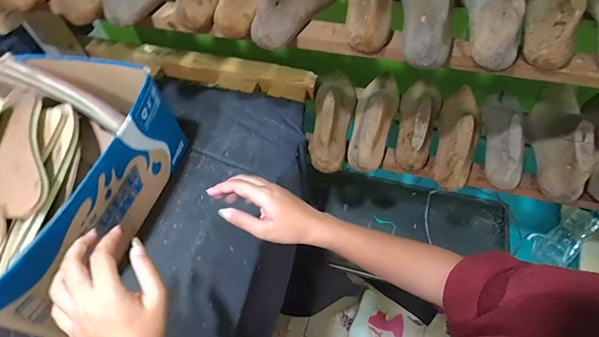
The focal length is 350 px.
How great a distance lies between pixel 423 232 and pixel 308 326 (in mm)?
711

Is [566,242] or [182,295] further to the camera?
[566,242]

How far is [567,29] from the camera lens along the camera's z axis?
37.6 centimetres

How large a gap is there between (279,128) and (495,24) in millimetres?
376

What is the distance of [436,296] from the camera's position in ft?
1.391

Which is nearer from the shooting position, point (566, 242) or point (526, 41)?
point (526, 41)

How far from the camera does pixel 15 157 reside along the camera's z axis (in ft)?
1.306

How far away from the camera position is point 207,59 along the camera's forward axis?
752mm

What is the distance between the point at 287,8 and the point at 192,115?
32.7cm

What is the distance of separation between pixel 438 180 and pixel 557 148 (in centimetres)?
19.5

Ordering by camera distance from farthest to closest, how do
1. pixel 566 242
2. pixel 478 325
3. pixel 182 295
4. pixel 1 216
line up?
pixel 566 242 > pixel 182 295 > pixel 1 216 > pixel 478 325

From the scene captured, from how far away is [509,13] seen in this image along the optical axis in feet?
1.240

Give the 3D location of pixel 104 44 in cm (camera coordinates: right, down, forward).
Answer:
(-46.1, -29.2, 82.5)

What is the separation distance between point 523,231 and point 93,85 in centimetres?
93.7

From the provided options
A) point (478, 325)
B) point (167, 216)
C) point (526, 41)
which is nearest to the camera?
point (478, 325)

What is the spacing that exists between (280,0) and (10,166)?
0.365 metres

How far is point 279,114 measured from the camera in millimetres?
671

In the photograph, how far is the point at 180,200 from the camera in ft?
1.889

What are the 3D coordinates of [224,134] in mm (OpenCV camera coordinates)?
(-140, -62, 649)

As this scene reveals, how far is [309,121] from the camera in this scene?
0.675 meters

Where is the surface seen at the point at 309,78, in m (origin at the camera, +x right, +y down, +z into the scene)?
(0.021, -0.185, 0.717)

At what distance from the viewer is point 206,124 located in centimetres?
66.5
